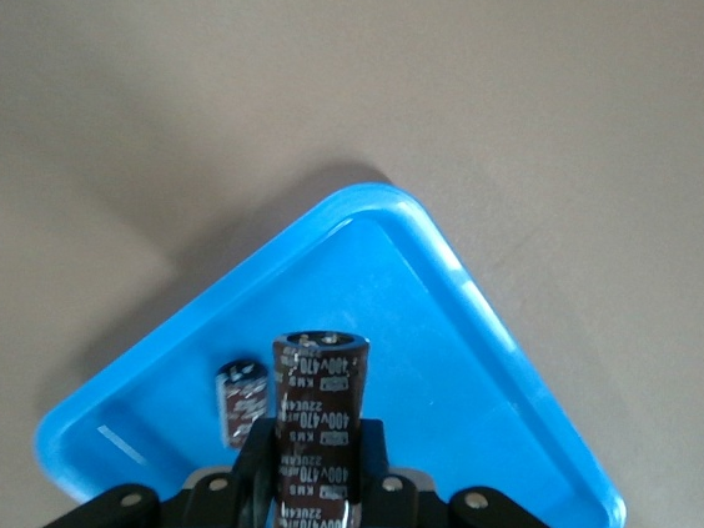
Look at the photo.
> Which of these is closer to the viewer: the tray at [468, 390] or the dark brown electrolytic capacitor at [320, 407]?
The dark brown electrolytic capacitor is nearer the lens.
> Given pixel [277, 264] and pixel [695, 382], return the one farther from the camera.
Pixel [695, 382] is the farther one.
> How far away from the viewer does pixel [484, 199] sit?
It's roughly 28.1 centimetres from the lens.
> does pixel [491, 99] exceed 19 centimetres in distance from the camera
(yes/no)
Yes
> How far does the camera sit from pixel [619, 184]?
Roughly 28.7 centimetres from the viewpoint.
> Does pixel [373, 166] fall at a range of less than 11 centimetres from the camera? (yes/no)
No
> Pixel [76, 245] — depth?
That's 26.2 centimetres.
